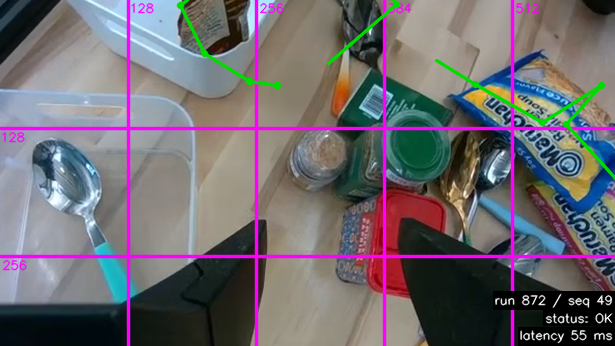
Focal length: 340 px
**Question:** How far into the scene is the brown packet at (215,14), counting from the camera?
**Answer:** approximately 229 mm

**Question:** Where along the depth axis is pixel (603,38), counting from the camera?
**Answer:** approximately 401 mm

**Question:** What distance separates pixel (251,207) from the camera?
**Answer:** approximately 276 mm

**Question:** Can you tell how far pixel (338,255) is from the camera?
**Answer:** approximately 277 mm

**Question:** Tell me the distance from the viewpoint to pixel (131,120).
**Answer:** approximately 273 mm

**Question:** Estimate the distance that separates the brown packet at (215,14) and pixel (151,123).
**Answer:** approximately 105 mm

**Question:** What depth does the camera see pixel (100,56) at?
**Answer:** approximately 280 mm

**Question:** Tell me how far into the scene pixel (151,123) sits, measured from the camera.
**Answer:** approximately 276 mm

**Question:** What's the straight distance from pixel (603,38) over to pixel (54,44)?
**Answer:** approximately 578 mm

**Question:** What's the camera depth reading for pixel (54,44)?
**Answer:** approximately 274 mm

